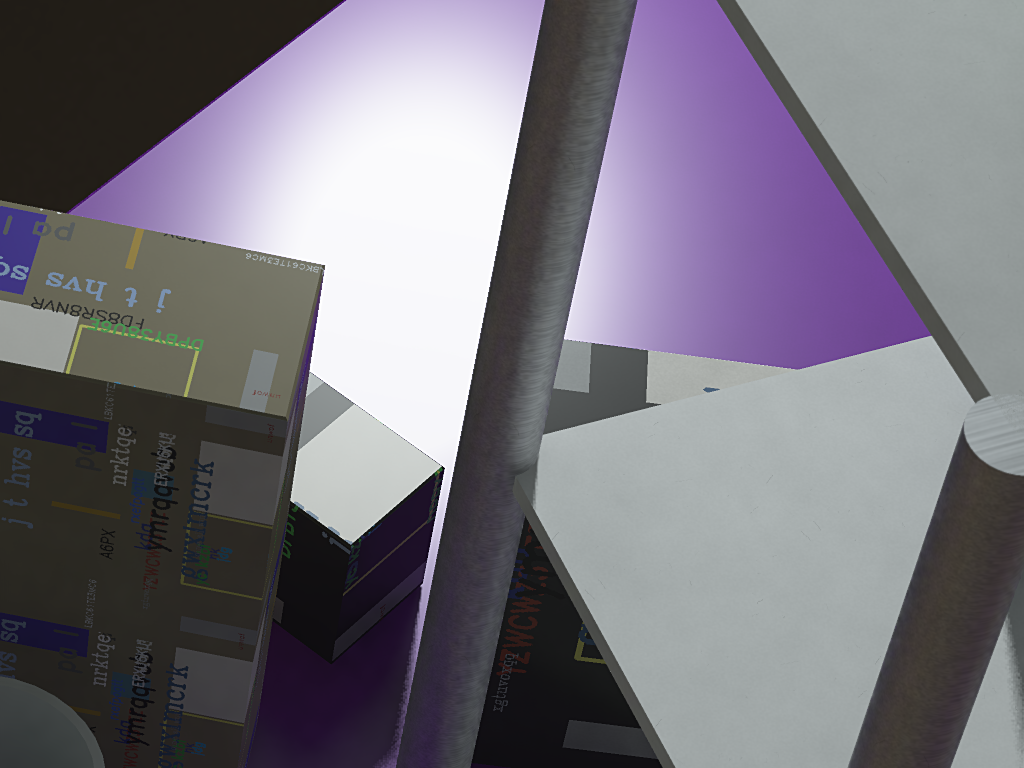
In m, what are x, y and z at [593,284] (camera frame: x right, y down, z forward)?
(0.028, -0.035, 1.427)

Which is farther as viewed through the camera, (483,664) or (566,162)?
(483,664)

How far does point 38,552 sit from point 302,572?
15.7 centimetres

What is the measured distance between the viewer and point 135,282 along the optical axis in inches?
43.67

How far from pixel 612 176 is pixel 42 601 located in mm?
374

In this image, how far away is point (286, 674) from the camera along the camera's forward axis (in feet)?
4.260

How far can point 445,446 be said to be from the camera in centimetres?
136.9

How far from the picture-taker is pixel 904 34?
887mm

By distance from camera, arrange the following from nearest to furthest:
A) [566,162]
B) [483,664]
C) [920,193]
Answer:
[920,193]
[566,162]
[483,664]

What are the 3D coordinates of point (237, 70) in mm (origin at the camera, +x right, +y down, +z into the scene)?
(-150, -171, 2237)

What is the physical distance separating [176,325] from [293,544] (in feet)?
0.623

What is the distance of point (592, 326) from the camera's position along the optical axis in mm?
1414

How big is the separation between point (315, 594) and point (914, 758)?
433mm

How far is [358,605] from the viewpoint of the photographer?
1292 millimetres

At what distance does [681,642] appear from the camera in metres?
1.044

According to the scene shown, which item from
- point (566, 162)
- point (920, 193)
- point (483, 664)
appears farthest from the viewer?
point (483, 664)

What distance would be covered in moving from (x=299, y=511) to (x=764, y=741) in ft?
0.903

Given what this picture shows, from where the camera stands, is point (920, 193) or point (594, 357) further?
point (594, 357)

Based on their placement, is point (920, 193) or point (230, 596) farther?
point (230, 596)

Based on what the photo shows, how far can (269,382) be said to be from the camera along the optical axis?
109.2cm

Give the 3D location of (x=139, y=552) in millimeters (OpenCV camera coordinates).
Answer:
(-103, 47, 1135)

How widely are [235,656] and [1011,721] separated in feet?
0.784

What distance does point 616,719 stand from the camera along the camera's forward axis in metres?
1.264
